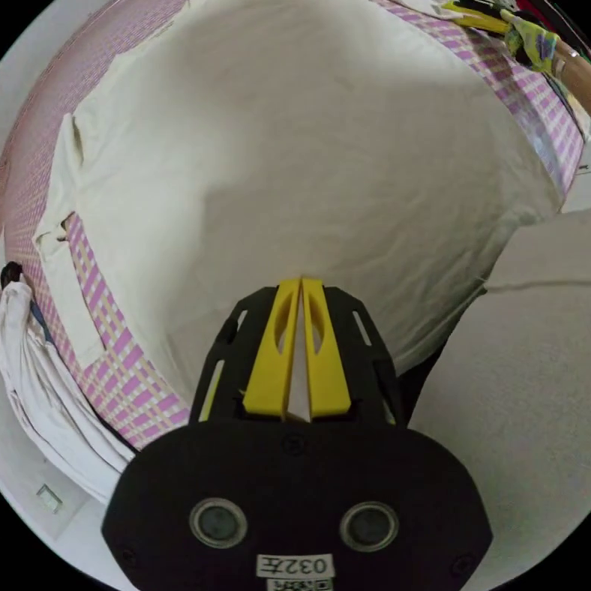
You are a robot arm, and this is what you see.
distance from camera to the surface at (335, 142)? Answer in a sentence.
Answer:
Looking through the camera, the surface at (335, 142) is about 19.1 centimeters away.
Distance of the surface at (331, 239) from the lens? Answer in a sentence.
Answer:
In this image, the depth of the surface at (331, 239) is roughly 21.5 centimeters.
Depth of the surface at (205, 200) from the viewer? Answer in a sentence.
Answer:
From the look of it, the surface at (205, 200) is 20.2 centimeters from the camera.
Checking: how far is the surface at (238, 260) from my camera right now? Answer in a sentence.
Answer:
The surface at (238, 260) has a depth from the camera of 21.8 centimeters.
